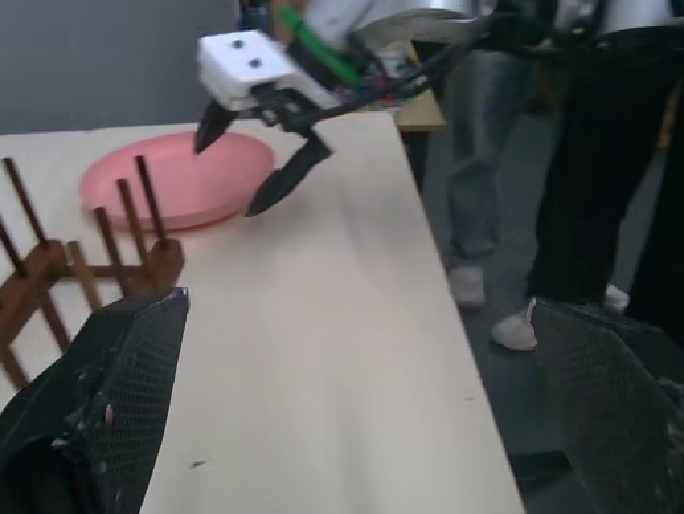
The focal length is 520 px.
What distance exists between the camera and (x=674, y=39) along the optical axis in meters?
0.301

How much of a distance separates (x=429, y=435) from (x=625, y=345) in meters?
0.221

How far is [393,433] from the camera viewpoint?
0.926ft

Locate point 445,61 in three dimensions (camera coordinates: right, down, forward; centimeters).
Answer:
(6.5, -12.3, 33.6)

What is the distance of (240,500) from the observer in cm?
24.9

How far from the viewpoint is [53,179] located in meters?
0.552

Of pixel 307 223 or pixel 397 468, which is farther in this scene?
pixel 307 223

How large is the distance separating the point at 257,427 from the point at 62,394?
0.236 metres

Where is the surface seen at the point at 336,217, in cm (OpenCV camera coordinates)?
(-0.5, -3.4, 46.6)

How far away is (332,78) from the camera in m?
0.341

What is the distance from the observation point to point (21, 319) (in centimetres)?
35.2

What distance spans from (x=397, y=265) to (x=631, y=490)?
336 mm

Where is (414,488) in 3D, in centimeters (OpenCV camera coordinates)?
(3.6, 11.5, 25.6)

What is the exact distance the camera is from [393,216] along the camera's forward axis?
1.528ft

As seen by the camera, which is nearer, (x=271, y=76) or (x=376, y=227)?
(x=271, y=76)

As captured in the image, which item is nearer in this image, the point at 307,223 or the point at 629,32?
the point at 629,32

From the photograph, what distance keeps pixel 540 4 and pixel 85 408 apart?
335mm

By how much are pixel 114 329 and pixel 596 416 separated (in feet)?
0.247

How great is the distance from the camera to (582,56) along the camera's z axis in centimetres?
32.8

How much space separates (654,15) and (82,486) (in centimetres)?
35.0

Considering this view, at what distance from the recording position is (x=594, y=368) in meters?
0.083
